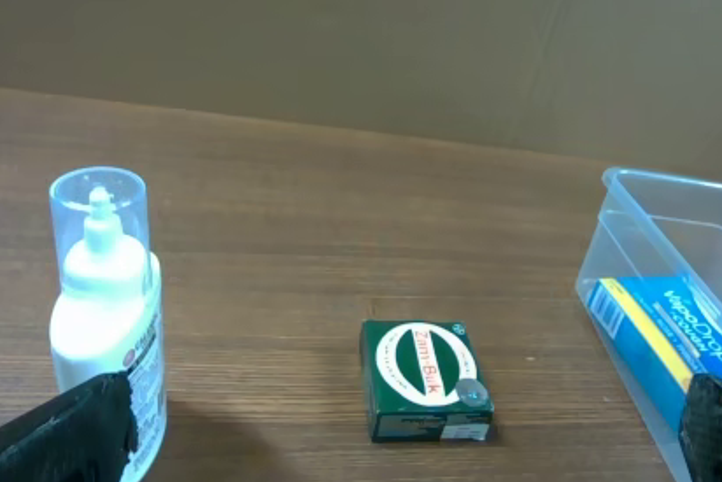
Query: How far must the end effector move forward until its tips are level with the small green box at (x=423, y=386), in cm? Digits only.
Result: 15.0
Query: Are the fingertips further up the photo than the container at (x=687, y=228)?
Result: no
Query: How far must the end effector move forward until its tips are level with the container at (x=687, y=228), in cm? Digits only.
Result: 30.3
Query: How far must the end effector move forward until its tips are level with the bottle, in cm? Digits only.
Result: 8.5
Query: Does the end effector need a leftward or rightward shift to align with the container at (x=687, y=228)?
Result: right
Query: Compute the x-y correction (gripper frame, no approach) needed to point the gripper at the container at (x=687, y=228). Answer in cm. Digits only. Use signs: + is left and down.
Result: -20.6, +13.4
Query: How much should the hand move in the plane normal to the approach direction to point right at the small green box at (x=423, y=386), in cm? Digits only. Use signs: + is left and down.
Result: -0.5, +14.2
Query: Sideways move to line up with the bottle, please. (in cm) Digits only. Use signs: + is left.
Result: +10.5
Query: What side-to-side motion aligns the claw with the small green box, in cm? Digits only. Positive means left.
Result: -0.5
